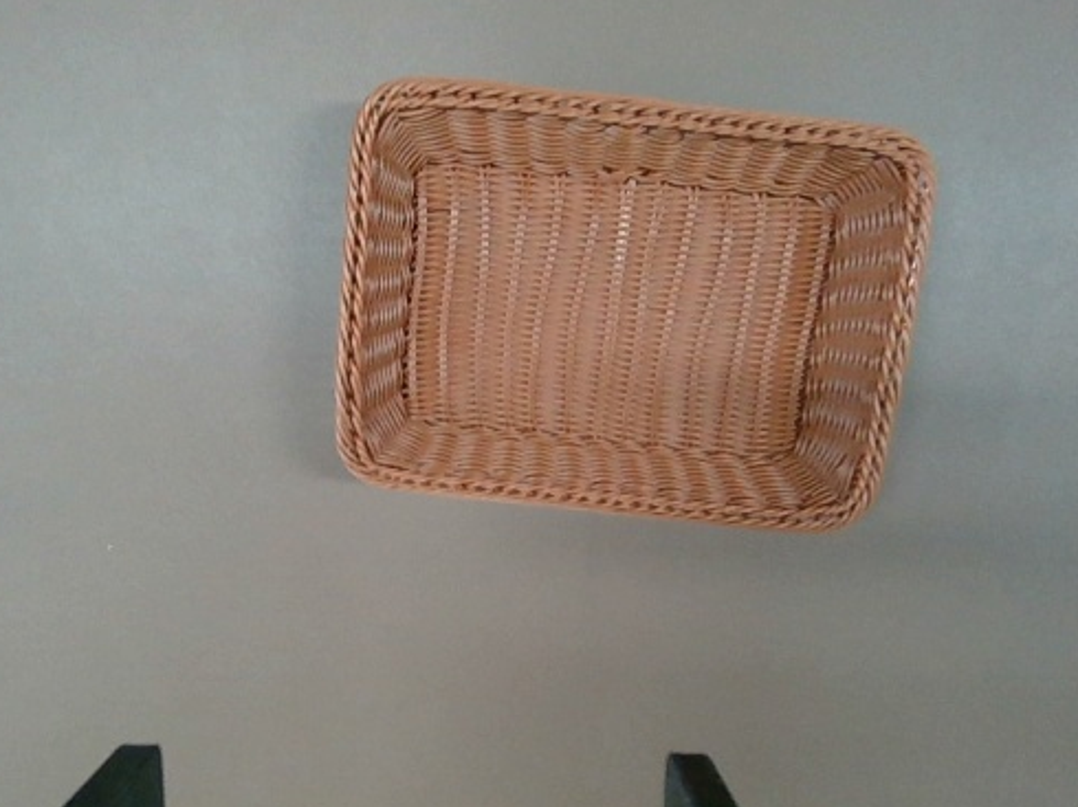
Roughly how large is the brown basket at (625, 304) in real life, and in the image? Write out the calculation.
Actual size ≈ 34.5 cm
Opposite edges: (346, 274), (910, 336)
Apparent size = √((910 - 346)² + (336 - 274)²) = 567 px
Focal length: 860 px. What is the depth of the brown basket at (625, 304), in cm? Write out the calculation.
Distance = focal length × actual size / apparent size = 860 × 34.5 / 567 = 52.3 cm
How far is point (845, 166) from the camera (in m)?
0.52
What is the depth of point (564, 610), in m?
0.63
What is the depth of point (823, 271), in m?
0.57
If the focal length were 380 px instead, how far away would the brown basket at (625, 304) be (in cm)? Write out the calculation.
Distance = focal length × actual size / apparent size = 380 × 34.5 / 567 = 23.1 cm
